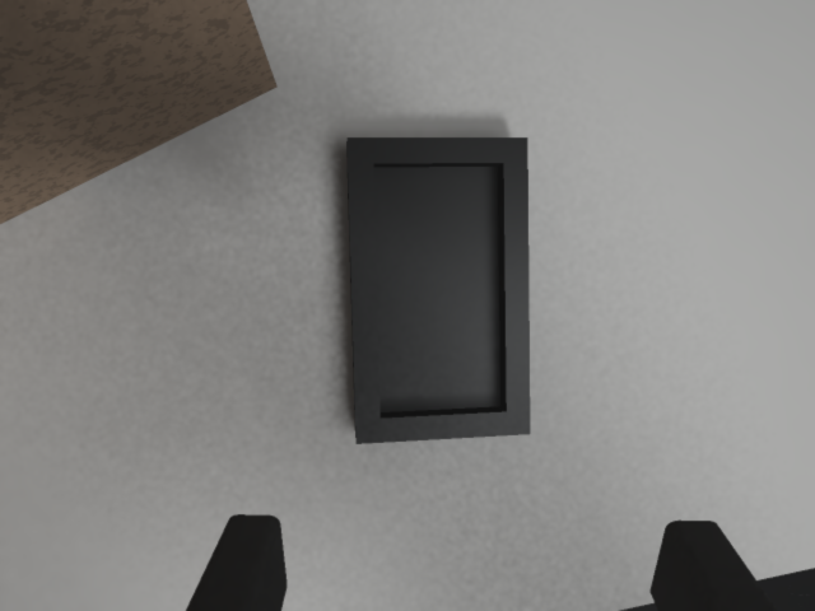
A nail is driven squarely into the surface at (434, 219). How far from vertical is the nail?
0 degrees
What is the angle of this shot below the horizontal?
82 degrees
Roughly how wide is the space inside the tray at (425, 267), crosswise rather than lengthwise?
4.5 centimetres
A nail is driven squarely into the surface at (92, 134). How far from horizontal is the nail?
0 degrees
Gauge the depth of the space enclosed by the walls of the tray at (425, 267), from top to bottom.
0.8 centimetres
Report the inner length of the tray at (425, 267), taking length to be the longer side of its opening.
8.6 centimetres
